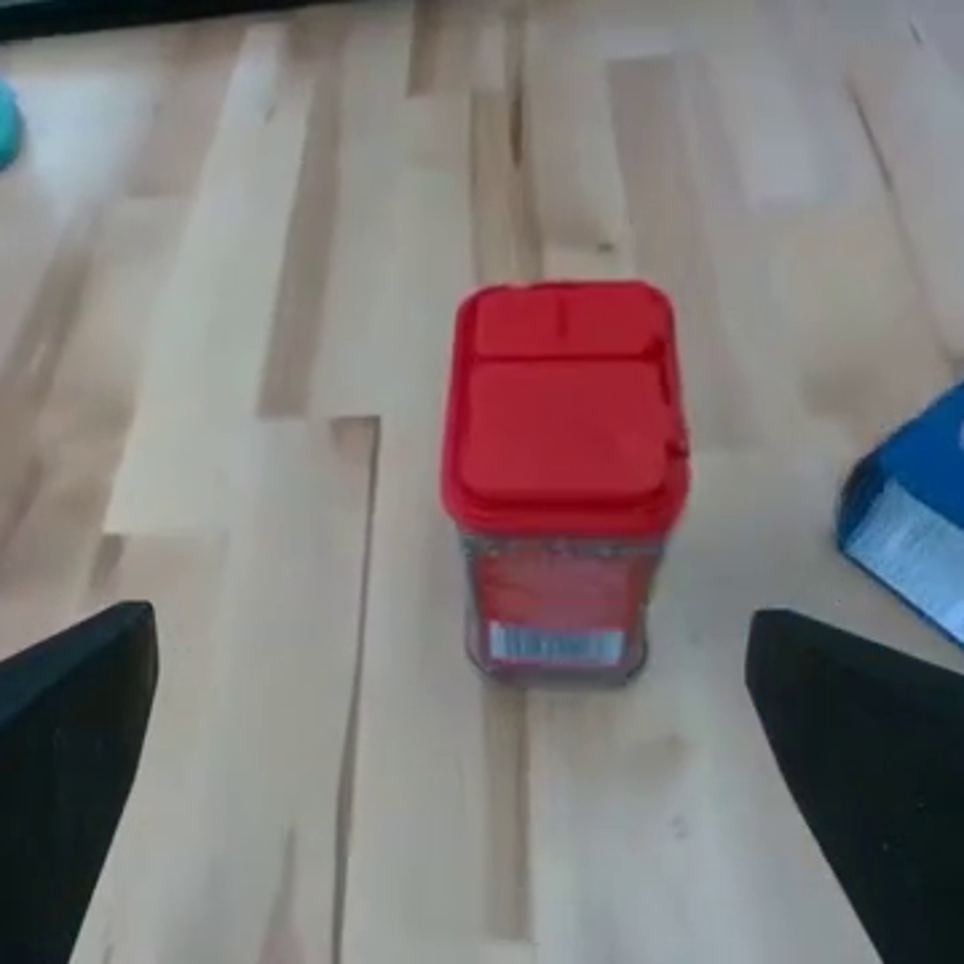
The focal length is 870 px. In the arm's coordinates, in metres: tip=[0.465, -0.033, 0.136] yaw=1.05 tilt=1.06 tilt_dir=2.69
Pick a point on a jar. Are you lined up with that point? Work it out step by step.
Jar: pixel (566, 483)
Where the gripper would land if lowered straight down: (484, 905)
Error right in the picture ≈ 0.022 m
Error up in the picture ≈ 0.051 m
Picture right, in the arm's axes = (cos(yaw), sin(yaw)) = (cos(1.05), sin(1.05)) = (0.498, 0.867)
Picture up, in the arm's axes = (-sin(yaw), cos(yaw)) = (-0.867, 0.498)
Move = error right × picture right + error up × picture up = 0.022 × (0.498, 0.867) + 0.051 × (-0.867, 0.498) = (-0.033, 0.044) m
Target = tip + move = (0.465, -0.033) + (-0.033, 0.044) = (0.432, 0.011) m
Distance to move = √((-0.033)² + 0.044²) = 0.055 m
Lined up (within 0.02 m)? 0.055 ≥ 0.02, so no
